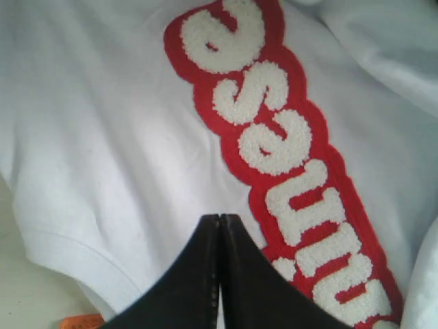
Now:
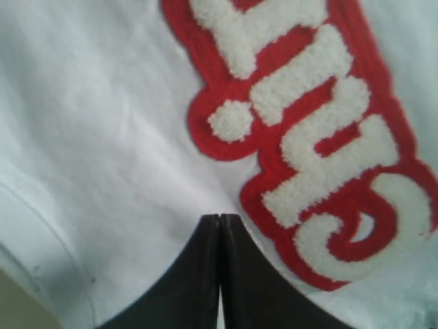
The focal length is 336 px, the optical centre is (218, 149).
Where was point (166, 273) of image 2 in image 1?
on the gripper
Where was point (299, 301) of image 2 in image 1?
on the gripper
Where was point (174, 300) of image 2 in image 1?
on the gripper
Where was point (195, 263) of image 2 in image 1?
on the gripper
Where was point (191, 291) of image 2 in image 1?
on the gripper
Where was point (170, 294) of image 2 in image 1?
on the gripper
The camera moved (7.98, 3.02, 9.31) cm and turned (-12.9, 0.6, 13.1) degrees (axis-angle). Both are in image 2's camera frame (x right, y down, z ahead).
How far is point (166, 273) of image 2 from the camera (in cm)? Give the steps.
In image 1: it moves with the camera, so can't triangulate
Estimated depth ≈ 7.9 cm
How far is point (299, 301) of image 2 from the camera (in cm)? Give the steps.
In image 1: it moves with the camera, so can't triangulate
Estimated depth ≈ 6.8 cm
